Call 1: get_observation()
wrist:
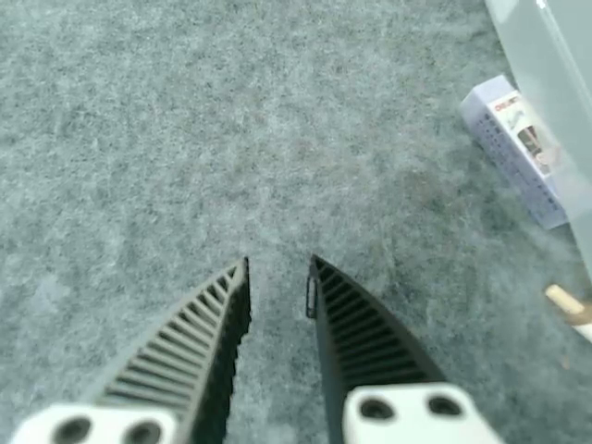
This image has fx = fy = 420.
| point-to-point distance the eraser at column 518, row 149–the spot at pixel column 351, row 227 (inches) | 2.7 |
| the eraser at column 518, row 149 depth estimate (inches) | 6.3 |
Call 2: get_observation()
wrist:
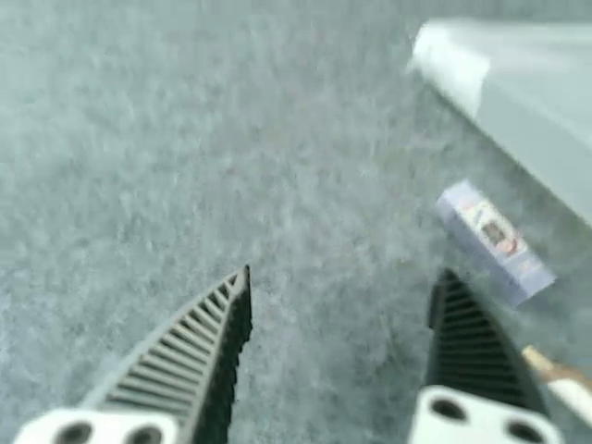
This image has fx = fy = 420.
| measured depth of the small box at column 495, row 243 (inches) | 6.9 |
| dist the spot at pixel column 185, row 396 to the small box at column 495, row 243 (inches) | 5.7 |
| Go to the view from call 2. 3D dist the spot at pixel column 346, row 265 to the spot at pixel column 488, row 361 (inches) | 4.1 |
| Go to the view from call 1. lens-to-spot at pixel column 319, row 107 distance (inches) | 7.2 |
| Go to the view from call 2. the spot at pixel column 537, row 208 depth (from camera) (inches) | 7.6 |
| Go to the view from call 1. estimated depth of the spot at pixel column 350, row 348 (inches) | 3.7 |
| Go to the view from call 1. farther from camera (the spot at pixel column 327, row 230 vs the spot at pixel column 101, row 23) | spot at pixel column 101, row 23 |
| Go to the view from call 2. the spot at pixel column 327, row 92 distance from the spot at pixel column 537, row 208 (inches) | 4.8 |
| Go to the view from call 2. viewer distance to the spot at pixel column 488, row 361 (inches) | 3.5 |
